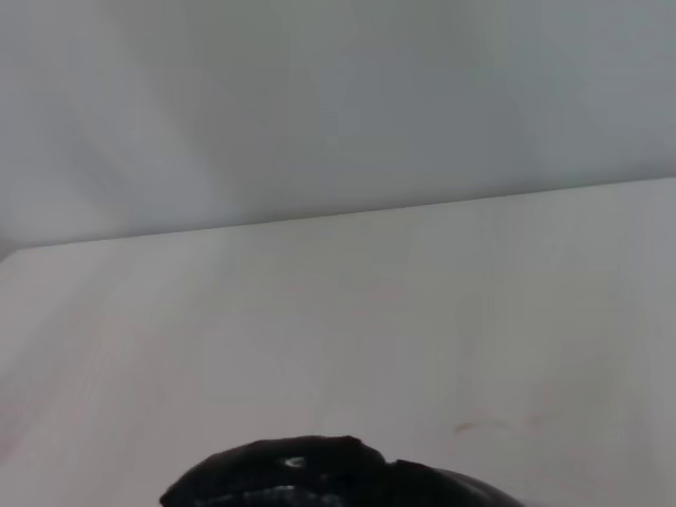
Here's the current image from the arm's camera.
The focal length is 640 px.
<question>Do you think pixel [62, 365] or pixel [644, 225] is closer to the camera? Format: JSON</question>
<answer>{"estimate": "pixel [644, 225]"}</answer>
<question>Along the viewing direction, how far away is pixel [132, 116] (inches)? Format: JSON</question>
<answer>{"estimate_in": 21.6}</answer>
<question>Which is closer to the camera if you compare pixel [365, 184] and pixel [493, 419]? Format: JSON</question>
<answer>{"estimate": "pixel [493, 419]"}</answer>
